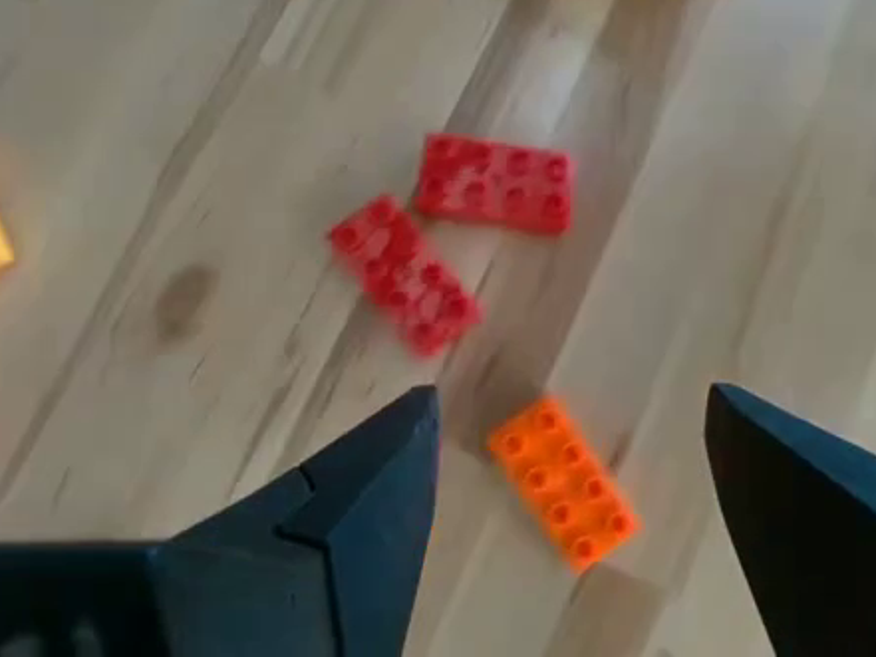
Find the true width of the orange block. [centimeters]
3.2 centimeters, roughly.
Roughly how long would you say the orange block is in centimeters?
around 6.4 centimeters
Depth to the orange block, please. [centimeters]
It's roughly 25.1 centimeters from the lens.
